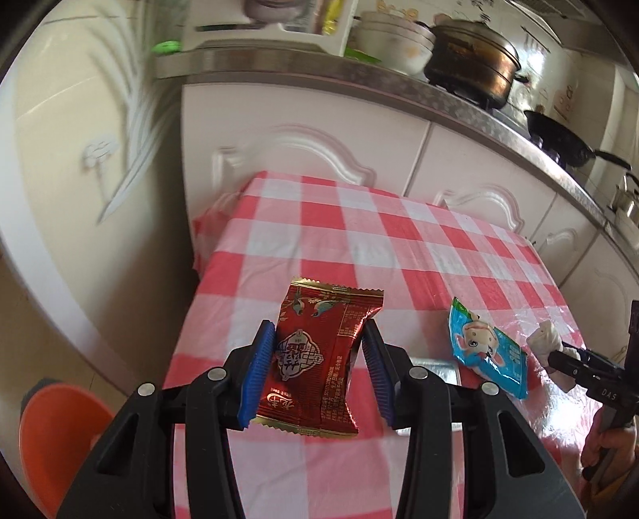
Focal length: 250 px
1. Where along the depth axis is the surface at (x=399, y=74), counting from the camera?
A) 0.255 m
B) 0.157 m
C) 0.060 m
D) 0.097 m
A
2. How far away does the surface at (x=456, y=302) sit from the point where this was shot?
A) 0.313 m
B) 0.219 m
B
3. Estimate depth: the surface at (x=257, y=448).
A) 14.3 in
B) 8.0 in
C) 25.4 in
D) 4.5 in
D
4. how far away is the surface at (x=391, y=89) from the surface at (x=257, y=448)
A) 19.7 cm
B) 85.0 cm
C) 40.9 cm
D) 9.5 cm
C
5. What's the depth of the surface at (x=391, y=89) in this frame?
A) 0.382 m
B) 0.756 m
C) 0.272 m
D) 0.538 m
C
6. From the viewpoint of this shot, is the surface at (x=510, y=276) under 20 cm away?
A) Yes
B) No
B
